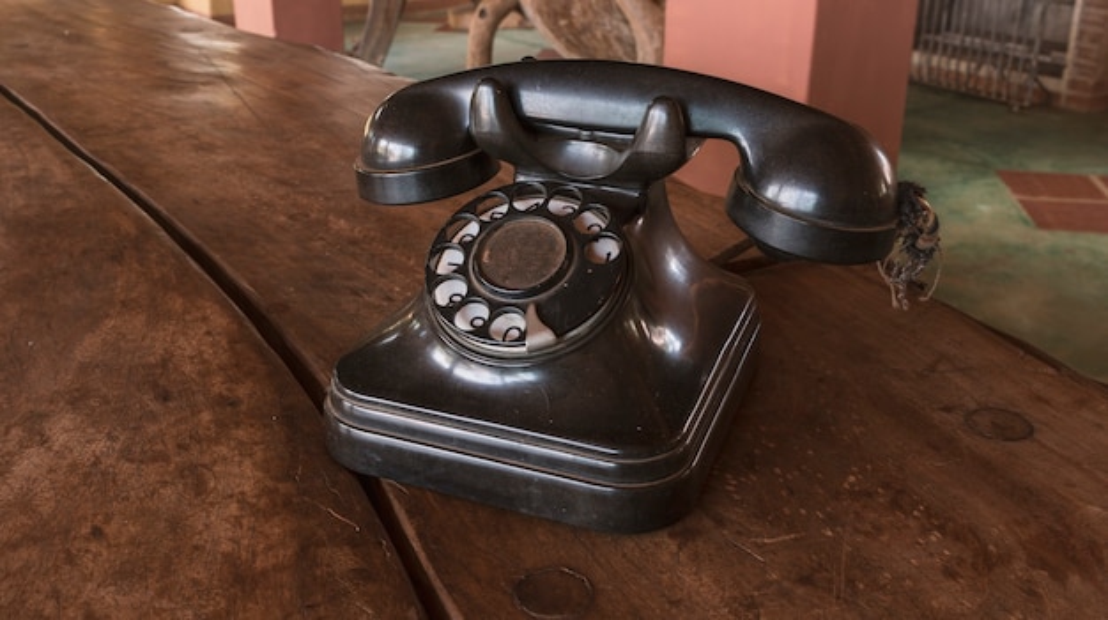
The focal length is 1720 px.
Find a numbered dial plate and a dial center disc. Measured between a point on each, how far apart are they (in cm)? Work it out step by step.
Numbered dial plate: at (524, 268), depth ≈ 68.7 cm
Dial center disc: at (523, 254), depth ≈ 69.3 cm
Offset in the image plane ≈ 0.6 cm
Depth offset = 69.3 - 68.7 = 0.6 cm
Total distance = √(offset in the image plane² + depth offset²) = √(0.6² + 0.6²) = 0.8 cm
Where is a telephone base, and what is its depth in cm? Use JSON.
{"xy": [554, 413], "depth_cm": 65.2}
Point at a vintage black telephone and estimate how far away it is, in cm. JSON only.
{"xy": [586, 284], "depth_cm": 67.4}
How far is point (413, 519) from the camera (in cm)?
65.9
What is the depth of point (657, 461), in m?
0.64
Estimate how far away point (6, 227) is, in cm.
97.4
